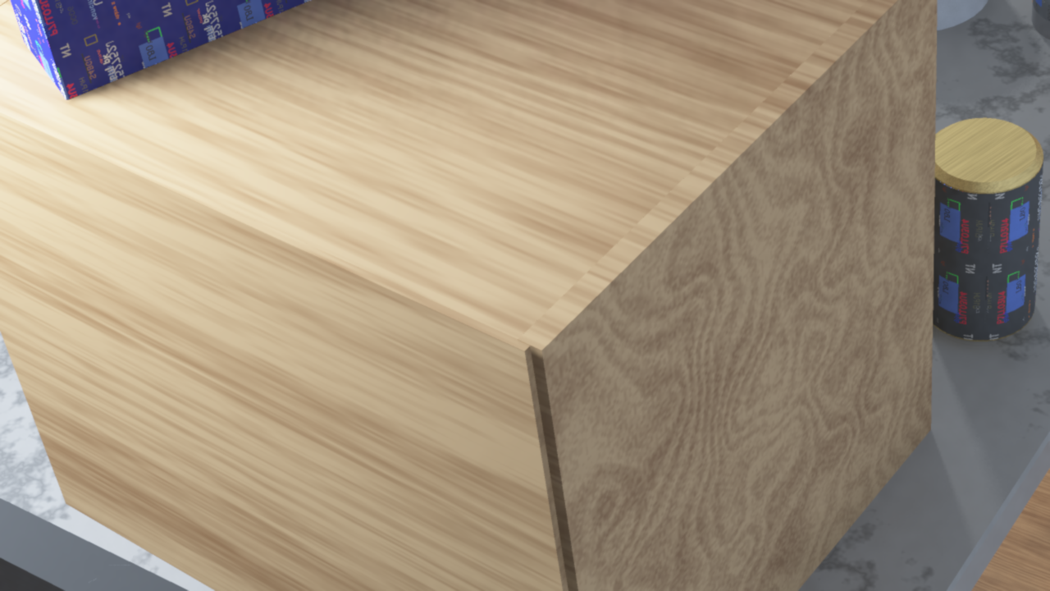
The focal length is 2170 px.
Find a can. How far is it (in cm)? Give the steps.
Position in the image: (985, 228)
Edges: (986, 341), (989, 118)
Apparent size = √((989 - 986)² + (341 - 118)²) = 223 px
True size ≈ 13.2 cm
Distance from the camera = focal length · true size / apparent size = 2170 · 13.2 / 223 = 128.4 cm
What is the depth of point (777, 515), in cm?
110.0
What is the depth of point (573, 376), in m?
0.883
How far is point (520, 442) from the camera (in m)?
0.901
